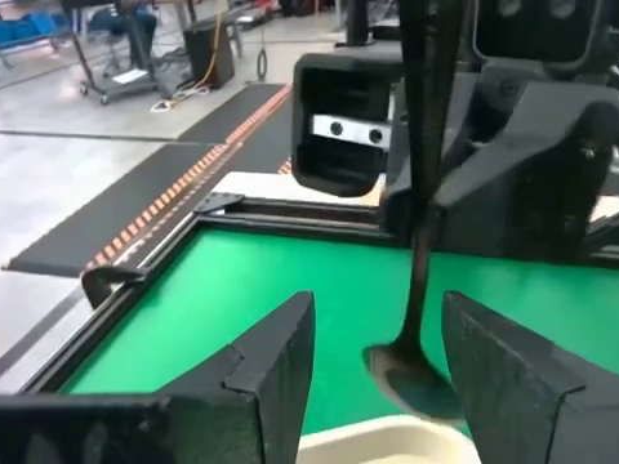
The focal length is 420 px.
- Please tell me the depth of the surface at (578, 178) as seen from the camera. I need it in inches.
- Approximately 5.2 in.
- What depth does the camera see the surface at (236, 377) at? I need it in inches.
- Approximately 2.5 in.
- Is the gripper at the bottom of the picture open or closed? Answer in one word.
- Open
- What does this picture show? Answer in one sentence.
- A robot gripper's dark fingers are in front of a dark spoon and part of a pale, cream-colored dish over a green surface, with black robot hardware behind and a workshop floor in the background.
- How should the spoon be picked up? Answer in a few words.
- Grip it by the handle.
